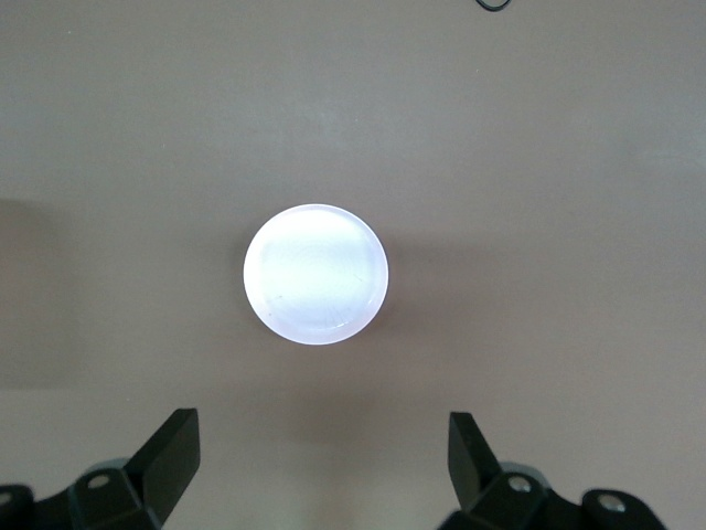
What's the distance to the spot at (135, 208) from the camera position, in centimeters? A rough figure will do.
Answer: Approx. 54 cm
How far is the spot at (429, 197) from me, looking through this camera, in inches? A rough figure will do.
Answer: Approx. 22 in
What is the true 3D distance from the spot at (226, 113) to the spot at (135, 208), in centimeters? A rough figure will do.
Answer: Approx. 17 cm
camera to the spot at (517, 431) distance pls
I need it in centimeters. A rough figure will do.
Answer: Approx. 62 cm
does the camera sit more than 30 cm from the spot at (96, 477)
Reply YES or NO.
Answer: NO
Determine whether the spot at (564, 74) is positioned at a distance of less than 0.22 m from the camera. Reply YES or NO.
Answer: NO
